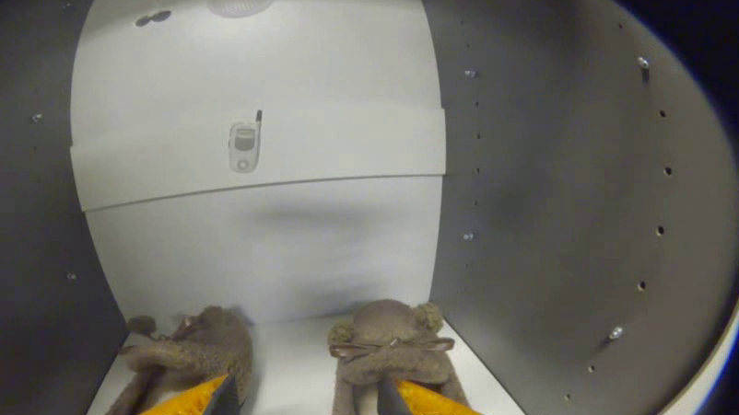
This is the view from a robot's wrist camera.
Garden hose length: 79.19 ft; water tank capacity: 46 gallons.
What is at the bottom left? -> A brown plush toy
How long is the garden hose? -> The garden hose is 79.19 ft long.
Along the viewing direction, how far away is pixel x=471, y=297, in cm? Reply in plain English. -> Its depth is about 25.2 cm.
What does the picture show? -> A wide-angle view inside a grey-sided cabinet with a white back, where two brown plush toys sit near orange-tipped gripper fingers.
